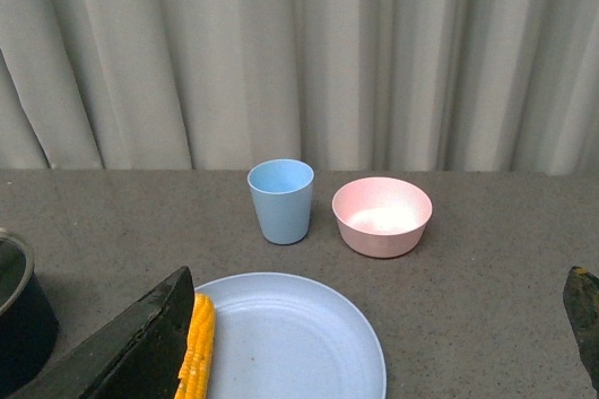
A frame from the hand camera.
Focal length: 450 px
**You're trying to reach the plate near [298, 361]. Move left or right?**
left

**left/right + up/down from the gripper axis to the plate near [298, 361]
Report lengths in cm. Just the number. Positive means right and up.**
(-3.9, -27.3)

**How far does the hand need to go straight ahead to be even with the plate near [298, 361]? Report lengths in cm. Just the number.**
18.9

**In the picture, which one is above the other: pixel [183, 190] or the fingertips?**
pixel [183, 190]

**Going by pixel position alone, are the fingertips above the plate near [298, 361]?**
yes

